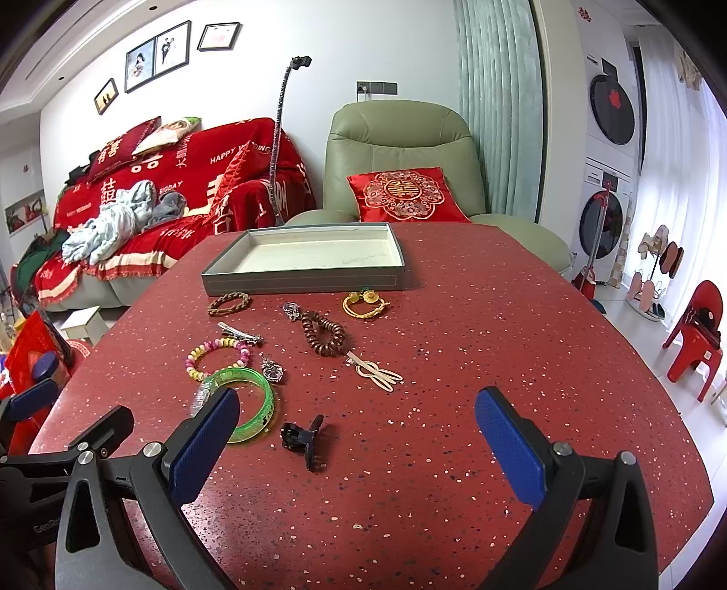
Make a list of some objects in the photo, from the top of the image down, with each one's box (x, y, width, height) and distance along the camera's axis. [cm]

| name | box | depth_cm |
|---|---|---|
| green leather armchair | [286, 100, 285, 173] | 116.0 |
| red cushion | [215, 142, 55, 58] | 101.7 |
| red cushion | [348, 167, 122, 55] | 96.7 |
| gray rectangular tray | [201, 223, 204, 73] | 46.7 |
| gold bracelet | [343, 290, 47, 30] | 35.0 |
| brown braided bracelet | [208, 292, 43, 25] | 33.7 |
| silver hair clip | [282, 302, 20, 19] | 33.4 |
| brown braided bracelet | [301, 311, 45, 46] | 29.2 |
| silver hair clip | [218, 322, 45, 23] | 30.0 |
| colorful beaded bracelet | [185, 338, 65, 44] | 27.3 |
| green bangle | [198, 368, 76, 75] | 19.0 |
| black hair claw clip | [280, 414, 44, 58] | 18.3 |

